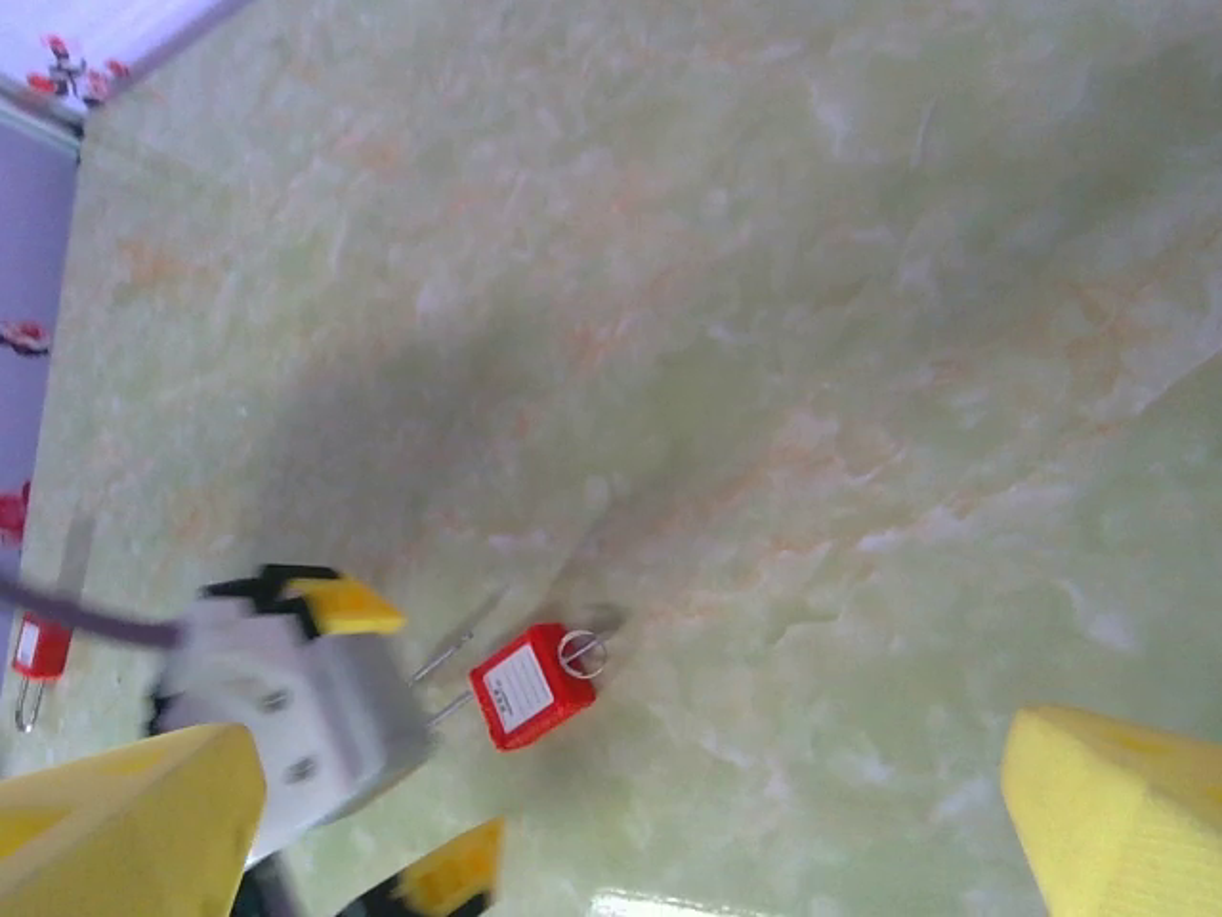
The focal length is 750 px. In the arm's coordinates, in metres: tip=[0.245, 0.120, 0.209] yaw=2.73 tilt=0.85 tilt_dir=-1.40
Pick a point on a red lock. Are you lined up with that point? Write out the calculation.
Red lock: at (531, 686)
Spot straight below the gripper: (932, 676)
Offset right in the picture ~ -0.153 m
Offset up in the picture ~ -0.005 m
Picture right, in the arm's axes = (cos(yaw), sin(yaw)) = (cos(2.73), sin(2.73)) = (-0.916, 0.400)
Picture up, in the arm's axes = (-sin(yaw), cos(yaw)) = (-0.400, -0.916)
Move = offset right * picture right + offset up * picture up = -0.153 * (-0.916, 0.400) + (-0.005) * (-0.400, -0.916) = (0.142, -0.057) m
Target = tip + move = (0.245, 0.120) + (0.142, -0.057) = (0.387, 0.063) m
Distance to move = sqrt(0.142**2 + (-0.057)**2) = 0.153 m
Lined up (within 0.02 m)? 0.153 >= 0.02, so no
